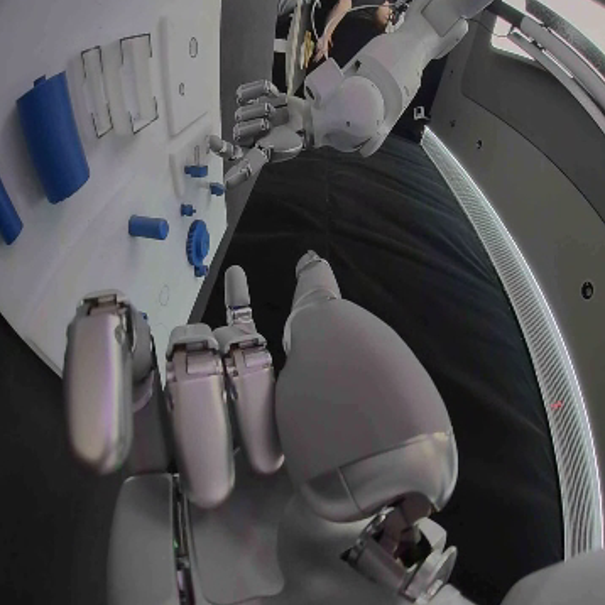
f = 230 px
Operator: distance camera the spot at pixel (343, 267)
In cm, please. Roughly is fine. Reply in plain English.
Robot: The distance from the camera to the spot at pixel (343, 267) is 95 cm.
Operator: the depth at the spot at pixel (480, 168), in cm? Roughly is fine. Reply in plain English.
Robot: The spot at pixel (480, 168) sits 164 cm from the camera.
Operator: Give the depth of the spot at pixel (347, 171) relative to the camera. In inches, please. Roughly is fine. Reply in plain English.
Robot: The camera is separated from the spot at pixel (347, 171) by 57 in.
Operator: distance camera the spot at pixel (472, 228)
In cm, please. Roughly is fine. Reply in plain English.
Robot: The estimated depth of the spot at pixel (472, 228) from the camera is 155 cm.
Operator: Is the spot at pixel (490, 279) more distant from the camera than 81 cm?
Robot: yes
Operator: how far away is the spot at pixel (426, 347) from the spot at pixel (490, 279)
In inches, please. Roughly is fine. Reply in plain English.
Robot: Measured point to point, the spot at pixel (490, 279) and the spot at pixel (426, 347) are 35 in apart.
